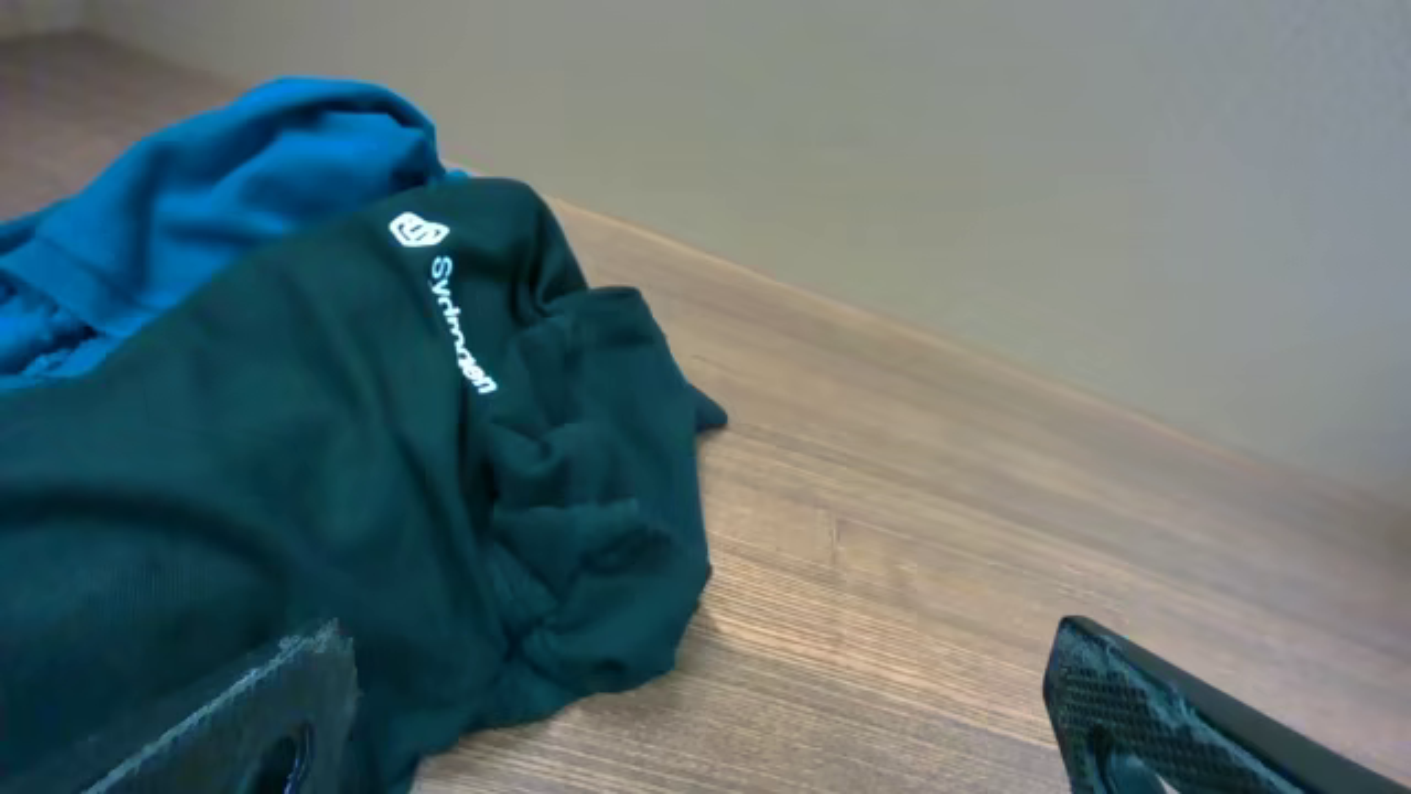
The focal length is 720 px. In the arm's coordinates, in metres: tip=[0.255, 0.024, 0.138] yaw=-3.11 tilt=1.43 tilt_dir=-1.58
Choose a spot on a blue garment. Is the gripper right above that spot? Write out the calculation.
Blue garment: at (199, 199)
Going straight down, the gripper lands: below the image
Offset right in the image ≈ -0.197 m
Offset up in the image ≈ 0.232 m
Image right, in the arm's axes = (cos(yaw), sin(yaw)) = (cos(-3.11), sin(-3.11)) = (-1.000, -0.032)
Image up, in the arm's axes = (-sin(yaw), cos(yaw)) = (0.032, -1.000)
Move = offset right × image right + offset up × image up = -0.197 × (-1.000, -0.032) + 0.232 × (0.032, -1.000) = (0.204, -0.226) m
Goal = tip + move = (0.255, 0.024) + (0.204, -0.226) = (0.459, -0.202) m
Distance to move = √(0.204² + (-0.226)²) = 0.304 m
Lined up (within 0.02 m)? 0.304 ≥ 0.02, so no
